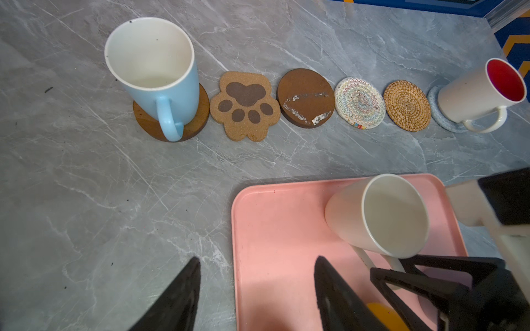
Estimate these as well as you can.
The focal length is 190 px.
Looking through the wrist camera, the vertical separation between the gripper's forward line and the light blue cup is 10 cm up.
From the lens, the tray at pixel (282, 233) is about 27 cm away.
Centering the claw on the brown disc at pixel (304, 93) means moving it 9 cm to the right and 4 cm up.
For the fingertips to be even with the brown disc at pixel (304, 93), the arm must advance 29 cm.
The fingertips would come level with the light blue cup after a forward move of 20 cm.
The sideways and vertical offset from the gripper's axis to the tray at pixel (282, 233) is 4 cm to the right and 12 cm down.
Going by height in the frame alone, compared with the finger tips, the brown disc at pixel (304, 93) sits higher.
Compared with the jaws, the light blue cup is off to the left.
